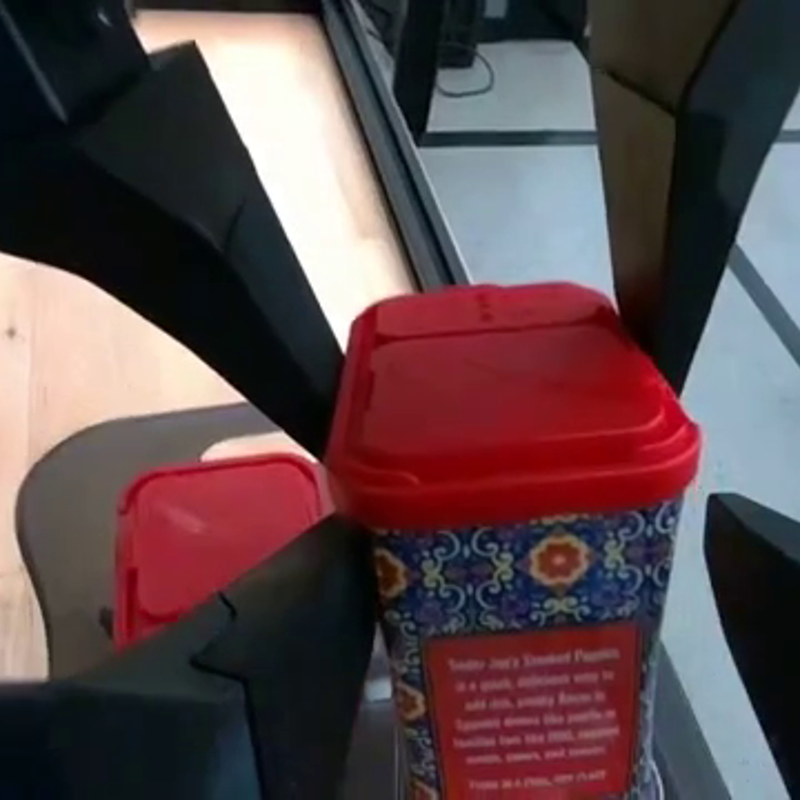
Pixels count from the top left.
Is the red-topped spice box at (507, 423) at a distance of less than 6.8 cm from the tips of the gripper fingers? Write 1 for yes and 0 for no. 1
